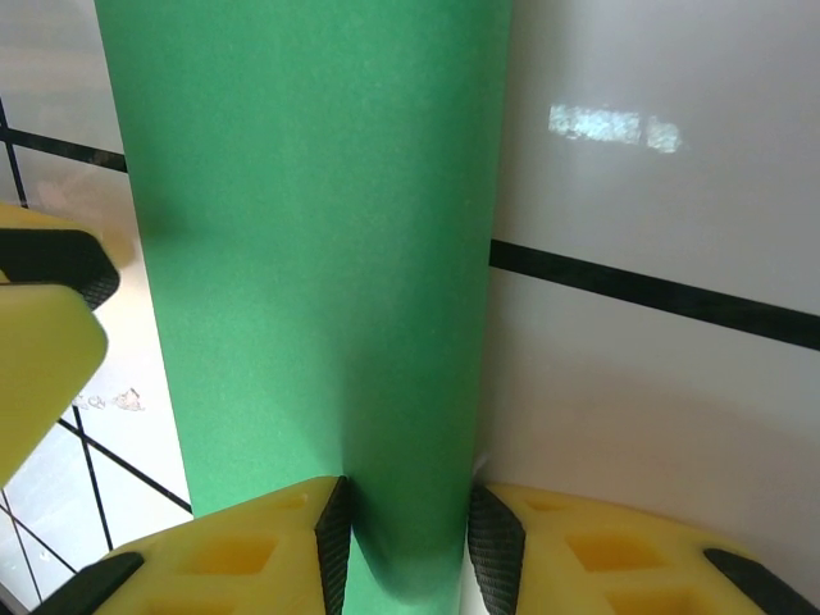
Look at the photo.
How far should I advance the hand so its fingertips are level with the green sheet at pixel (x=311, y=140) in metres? 0.009 m
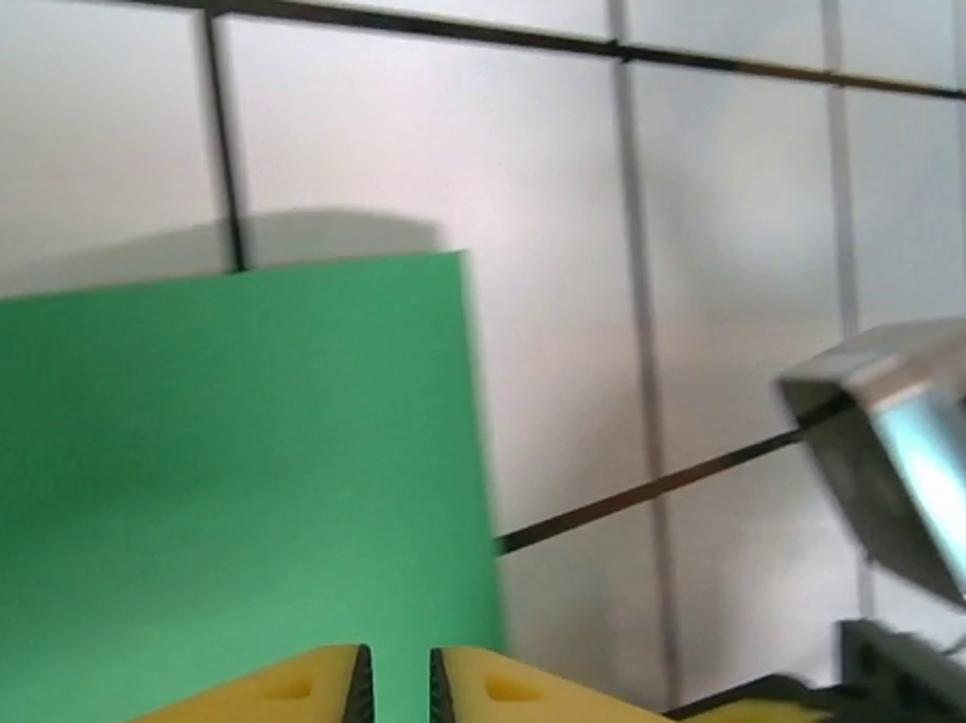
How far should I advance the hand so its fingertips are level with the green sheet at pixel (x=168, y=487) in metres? 0.035 m
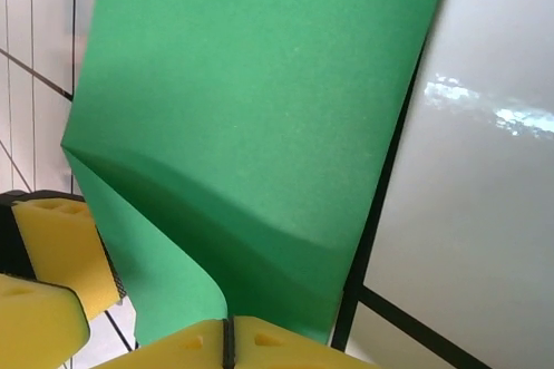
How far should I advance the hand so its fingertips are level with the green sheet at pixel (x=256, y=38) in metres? 0.042 m
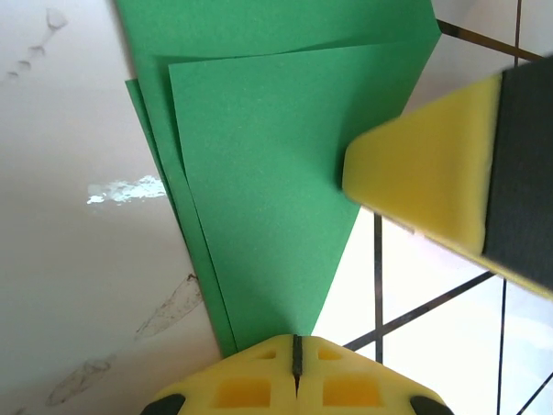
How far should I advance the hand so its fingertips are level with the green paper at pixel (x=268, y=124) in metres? 0.016 m
